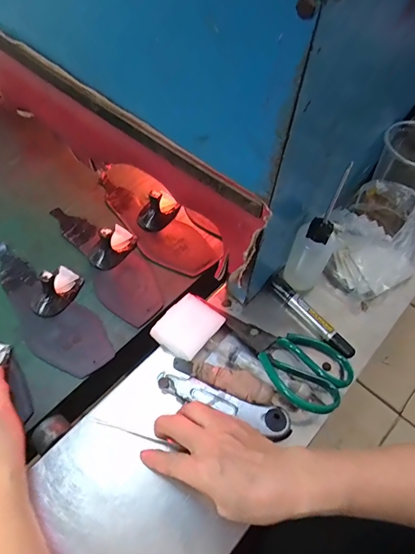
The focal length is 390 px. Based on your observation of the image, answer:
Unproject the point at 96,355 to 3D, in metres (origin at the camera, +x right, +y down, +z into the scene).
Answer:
(-0.136, 0.096, 0.477)

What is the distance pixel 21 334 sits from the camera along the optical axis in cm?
48.9

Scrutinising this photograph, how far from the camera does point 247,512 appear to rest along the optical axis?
0.33 m

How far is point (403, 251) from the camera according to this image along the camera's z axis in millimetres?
499

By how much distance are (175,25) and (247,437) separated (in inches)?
13.90

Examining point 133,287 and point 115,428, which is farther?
point 133,287

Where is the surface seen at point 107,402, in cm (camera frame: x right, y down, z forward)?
(-11.1, 14.0, 43.4)

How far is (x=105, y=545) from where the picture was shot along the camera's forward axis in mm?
366

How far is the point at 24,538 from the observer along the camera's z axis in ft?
1.04

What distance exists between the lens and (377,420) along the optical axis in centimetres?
117.5

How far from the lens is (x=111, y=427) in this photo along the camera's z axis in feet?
1.37

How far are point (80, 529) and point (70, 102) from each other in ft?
1.50

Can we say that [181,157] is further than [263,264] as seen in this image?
No

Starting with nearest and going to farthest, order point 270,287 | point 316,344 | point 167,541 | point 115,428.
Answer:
point 167,541 < point 115,428 < point 316,344 < point 270,287

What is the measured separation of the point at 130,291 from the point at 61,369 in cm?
13.3

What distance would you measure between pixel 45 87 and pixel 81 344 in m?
0.32

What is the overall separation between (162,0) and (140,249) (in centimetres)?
32.4

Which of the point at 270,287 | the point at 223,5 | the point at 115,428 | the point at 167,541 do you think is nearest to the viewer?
the point at 223,5

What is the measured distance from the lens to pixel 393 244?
19.15 inches

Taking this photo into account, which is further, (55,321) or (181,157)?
(55,321)

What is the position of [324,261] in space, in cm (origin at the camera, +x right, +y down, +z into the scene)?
(16.2, -2.1, 53.7)

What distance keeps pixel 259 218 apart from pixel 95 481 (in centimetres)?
30.8

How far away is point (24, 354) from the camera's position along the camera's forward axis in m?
0.47
